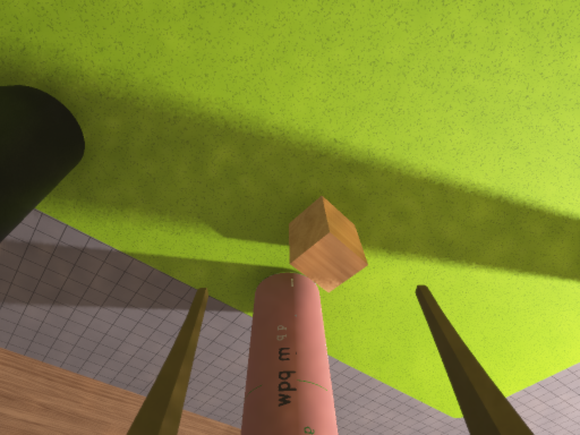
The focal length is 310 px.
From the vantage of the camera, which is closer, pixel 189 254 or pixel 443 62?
pixel 443 62

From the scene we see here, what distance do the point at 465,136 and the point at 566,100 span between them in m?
0.058

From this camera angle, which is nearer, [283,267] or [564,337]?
[283,267]

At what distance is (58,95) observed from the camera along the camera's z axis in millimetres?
177

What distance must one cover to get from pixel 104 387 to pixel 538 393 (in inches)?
67.14

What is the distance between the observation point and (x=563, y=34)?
0.542 ft

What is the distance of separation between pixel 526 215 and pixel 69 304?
0.367 meters

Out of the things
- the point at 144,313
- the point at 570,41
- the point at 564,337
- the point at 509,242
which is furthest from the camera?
the point at 564,337

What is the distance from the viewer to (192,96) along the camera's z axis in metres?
0.178

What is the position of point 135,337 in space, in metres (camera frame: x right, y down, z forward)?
(-0.143, 0.111, 0.290)

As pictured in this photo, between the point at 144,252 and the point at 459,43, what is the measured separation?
243mm

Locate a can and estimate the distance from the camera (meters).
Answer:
(288, 361), 0.180 meters

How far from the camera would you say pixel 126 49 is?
16.5 cm

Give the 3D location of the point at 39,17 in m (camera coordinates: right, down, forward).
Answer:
(-0.125, -0.100, 0.157)

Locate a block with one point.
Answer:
(325, 245)

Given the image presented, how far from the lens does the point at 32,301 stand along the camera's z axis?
26.3 cm

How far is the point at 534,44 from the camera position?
0.167 metres

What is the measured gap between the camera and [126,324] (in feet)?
0.921

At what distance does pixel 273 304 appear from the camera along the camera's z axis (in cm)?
22.0
